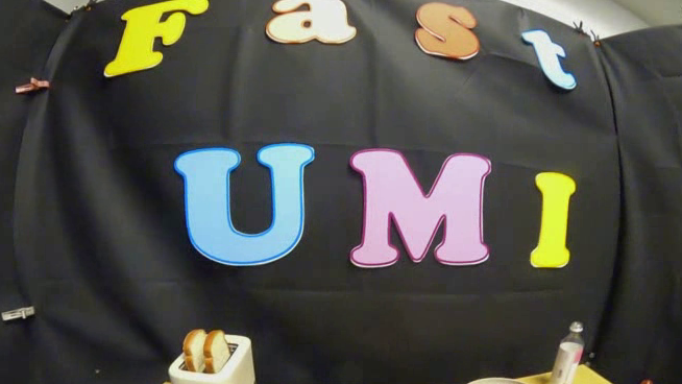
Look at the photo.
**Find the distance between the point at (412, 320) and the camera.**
74.2 cm

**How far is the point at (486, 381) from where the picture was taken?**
62.3 cm

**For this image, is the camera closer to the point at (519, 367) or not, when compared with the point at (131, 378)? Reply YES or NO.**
NO

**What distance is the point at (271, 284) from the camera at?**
72.4 cm

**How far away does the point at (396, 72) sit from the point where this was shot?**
80.6 cm

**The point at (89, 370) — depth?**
58.6 cm

